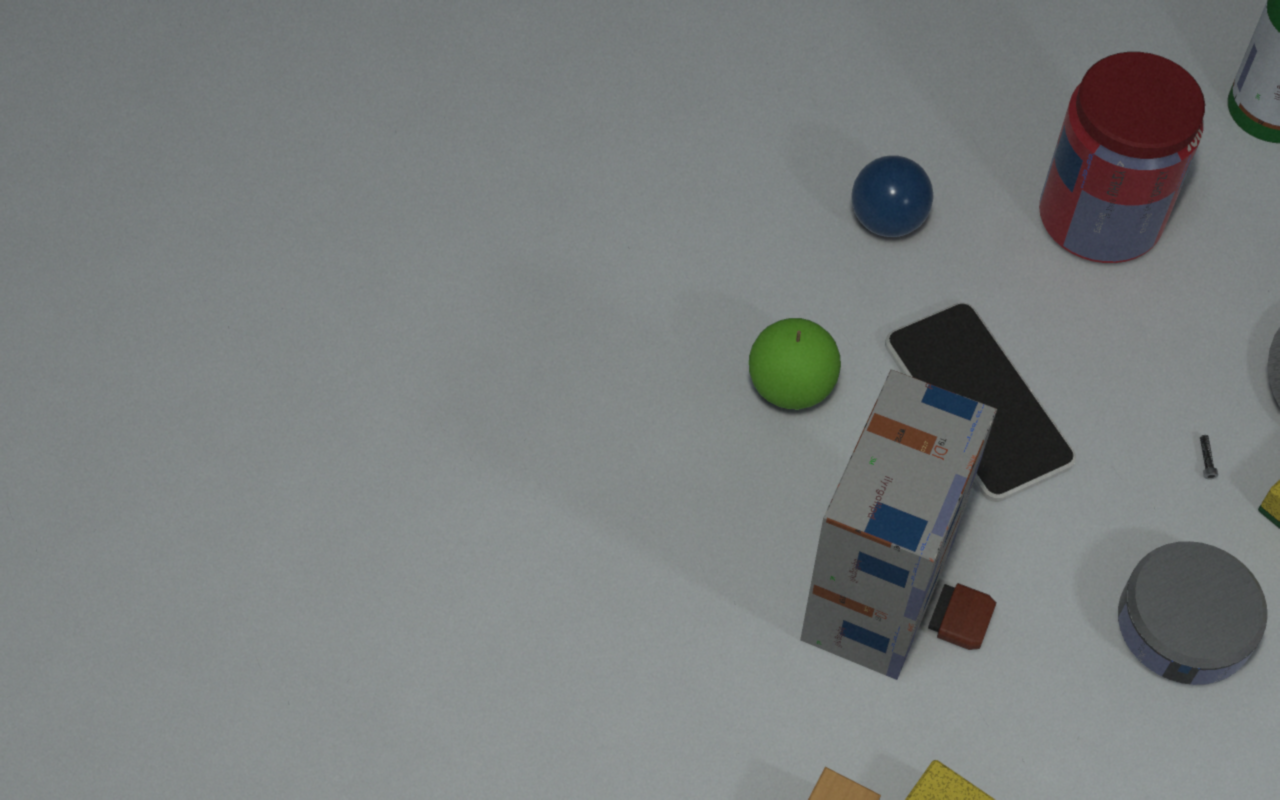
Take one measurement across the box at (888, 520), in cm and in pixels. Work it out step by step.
Real span ≈ 7.4 cm
Edge pixels: (832, 497), (951, 546)
Span in pixels = √((951 - 832)² + (546 - 497)²) = 129 px
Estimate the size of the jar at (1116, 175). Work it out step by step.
Real span ≈ 14.7 cm
Edge pixels: (1089, 259), (1157, 55)
Span in pixels = √((1157 - 1089)² + (259 - 55)²) = 215 px
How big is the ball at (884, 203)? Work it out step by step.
Real span ≈ 5.6 cm
Edge pixels: (864, 225), (921, 167)
Span in pixels = √((921 - 864)² + (225 - 167)²) = 81 px
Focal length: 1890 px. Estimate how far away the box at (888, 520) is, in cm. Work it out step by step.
Depth = focal length · real span / span in pixels = 1890 · 7.4 / 129 = 108.4 cm
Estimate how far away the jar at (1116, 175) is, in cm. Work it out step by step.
Depth = focal length · real span / span in pixels = 1890 · 14.7 / 215 = 129.2 cm
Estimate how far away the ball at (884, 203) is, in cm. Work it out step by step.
Depth = focal length · real span / span in pixels = 1890 · 5.6 / 81 = 130.7 cm
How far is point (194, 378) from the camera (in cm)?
127.0
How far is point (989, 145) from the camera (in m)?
1.375
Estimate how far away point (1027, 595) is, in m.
1.190
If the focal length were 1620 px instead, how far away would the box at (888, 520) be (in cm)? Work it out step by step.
Depth = focal length · real span / span in pixels = 1620 · 7.4 / 129 = 92.9 cm
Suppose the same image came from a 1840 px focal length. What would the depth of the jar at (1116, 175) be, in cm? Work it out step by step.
Depth = focal length · real span / span in pixels = 1840 · 14.7 / 215 = 125.8 cm
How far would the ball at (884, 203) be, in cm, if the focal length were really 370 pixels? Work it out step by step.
Depth = focal length · real span / span in pixels = 370 · 5.6 / 81 = 25.6 cm
